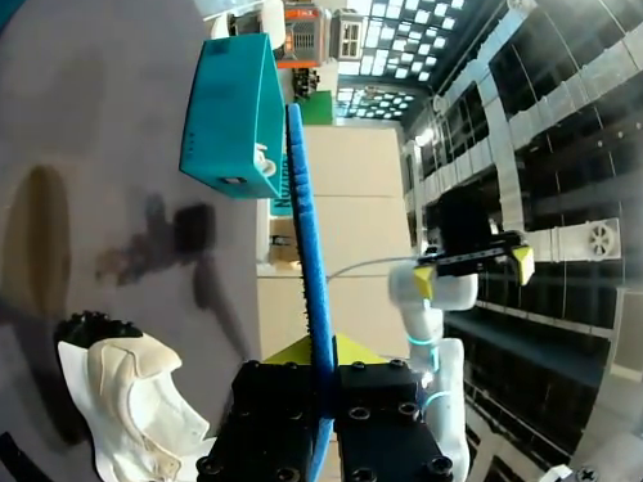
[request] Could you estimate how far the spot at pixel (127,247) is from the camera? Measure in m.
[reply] 0.284 meters
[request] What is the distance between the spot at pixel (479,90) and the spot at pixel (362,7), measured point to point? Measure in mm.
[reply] 3591 millimeters
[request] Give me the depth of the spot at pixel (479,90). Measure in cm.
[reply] 519.9 centimeters
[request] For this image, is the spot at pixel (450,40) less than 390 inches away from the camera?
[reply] yes
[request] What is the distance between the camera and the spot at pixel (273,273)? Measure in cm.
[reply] 233.7 centimeters
